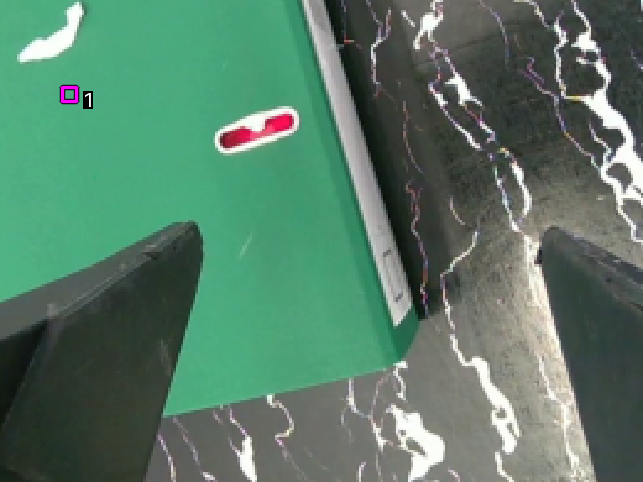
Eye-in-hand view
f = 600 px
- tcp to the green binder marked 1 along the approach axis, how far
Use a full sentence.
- The approach-axis offset between the TCP and the green binder marked 1 is 13.2 centimetres.
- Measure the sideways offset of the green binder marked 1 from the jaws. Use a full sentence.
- The left/right gap between the gripper fingers and the green binder marked 1 measures 15.1 centimetres to the left.
